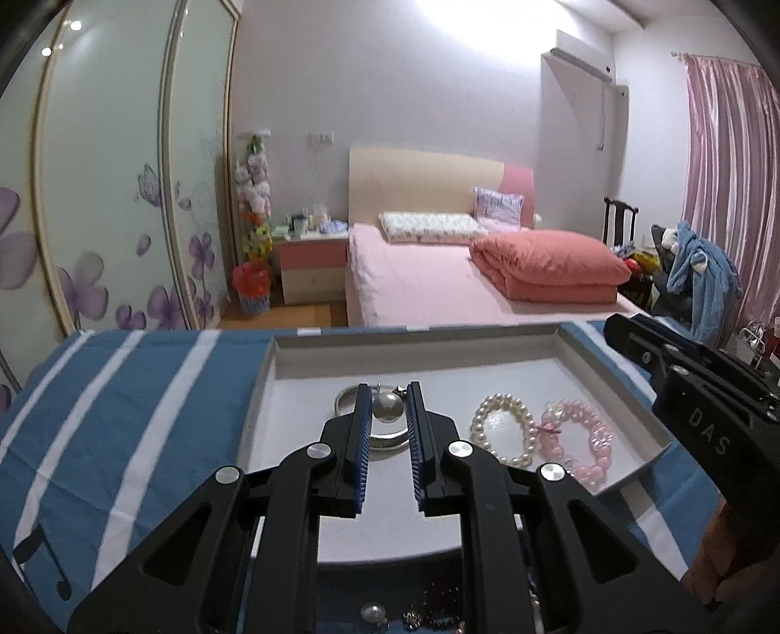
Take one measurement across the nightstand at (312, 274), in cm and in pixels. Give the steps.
Physical span ~ 47.1 cm
Endpoints: (310, 232), (314, 303)
Apparent span = sqrt((314 - 310)**2 + (303 - 232)**2) = 71 px
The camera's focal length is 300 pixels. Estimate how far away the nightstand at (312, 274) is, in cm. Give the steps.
Depth = focal length * physical span / apparent span = 300 * 47.1 / 71 = 199.0 cm
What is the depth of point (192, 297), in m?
1.381
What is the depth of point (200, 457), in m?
0.181
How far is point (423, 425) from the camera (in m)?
0.089
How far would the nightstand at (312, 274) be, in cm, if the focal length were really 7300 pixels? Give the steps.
Depth = focal length * physical span / apparent span = 7300 * 47.1 / 71 = 4842.7 cm
